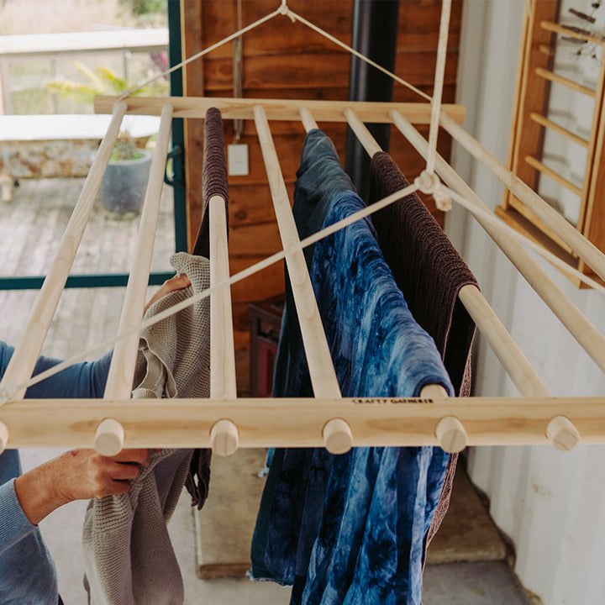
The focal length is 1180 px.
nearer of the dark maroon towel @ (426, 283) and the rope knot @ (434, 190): the rope knot
